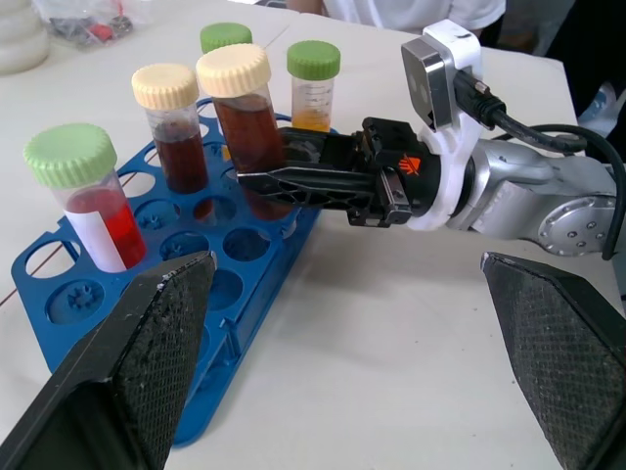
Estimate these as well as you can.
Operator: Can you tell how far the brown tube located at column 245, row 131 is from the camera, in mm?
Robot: 196 millimeters.
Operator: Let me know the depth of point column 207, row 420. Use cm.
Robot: 20 centimeters.
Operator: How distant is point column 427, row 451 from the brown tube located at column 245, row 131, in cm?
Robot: 19 centimeters.
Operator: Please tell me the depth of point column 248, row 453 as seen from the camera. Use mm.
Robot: 197 millimeters.
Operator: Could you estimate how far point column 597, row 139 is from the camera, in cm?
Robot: 21 centimeters.
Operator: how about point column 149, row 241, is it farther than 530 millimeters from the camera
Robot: No.
